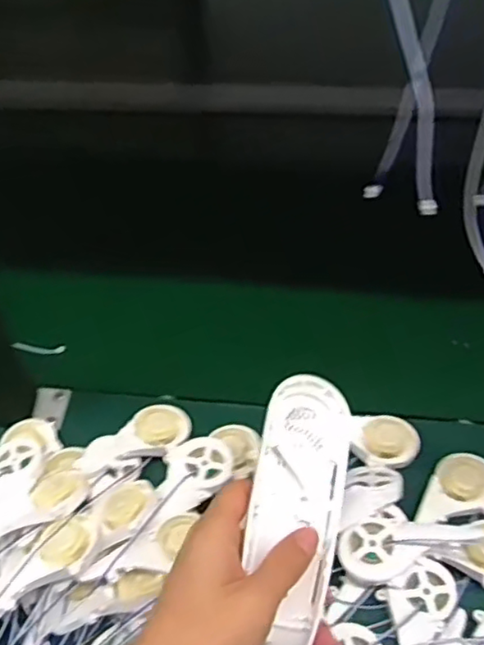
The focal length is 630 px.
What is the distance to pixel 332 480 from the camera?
1.193 feet

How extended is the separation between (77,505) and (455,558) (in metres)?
0.263

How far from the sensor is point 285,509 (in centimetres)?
35.3

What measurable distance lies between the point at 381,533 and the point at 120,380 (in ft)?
0.974

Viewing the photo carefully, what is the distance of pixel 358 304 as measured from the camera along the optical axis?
2.018ft

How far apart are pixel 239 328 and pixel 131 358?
0.111 metres

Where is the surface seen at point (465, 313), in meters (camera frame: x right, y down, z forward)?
(0.199, -0.005, 0.581)

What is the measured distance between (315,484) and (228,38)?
104.9 centimetres

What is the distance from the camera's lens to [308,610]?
327 millimetres

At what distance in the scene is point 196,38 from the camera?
1279 millimetres

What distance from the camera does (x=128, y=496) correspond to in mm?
435

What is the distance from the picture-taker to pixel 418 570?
0.408m

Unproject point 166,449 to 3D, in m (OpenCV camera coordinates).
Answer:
(-0.058, 0.098, 0.475)

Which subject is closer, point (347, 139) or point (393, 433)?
point (393, 433)

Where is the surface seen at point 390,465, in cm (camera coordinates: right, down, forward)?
(11.1, 10.7, 46.3)

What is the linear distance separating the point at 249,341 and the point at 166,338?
82 mm

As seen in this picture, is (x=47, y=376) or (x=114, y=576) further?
(x=47, y=376)

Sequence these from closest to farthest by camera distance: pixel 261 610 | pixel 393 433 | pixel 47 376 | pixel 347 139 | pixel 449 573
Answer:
1. pixel 261 610
2. pixel 449 573
3. pixel 393 433
4. pixel 47 376
5. pixel 347 139

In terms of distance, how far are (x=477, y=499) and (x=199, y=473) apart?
20.4 cm

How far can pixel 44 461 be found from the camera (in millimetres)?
461

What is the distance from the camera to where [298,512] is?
35.3 centimetres

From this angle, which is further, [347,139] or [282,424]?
[347,139]

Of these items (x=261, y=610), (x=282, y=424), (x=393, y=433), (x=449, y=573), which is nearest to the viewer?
(x=261, y=610)
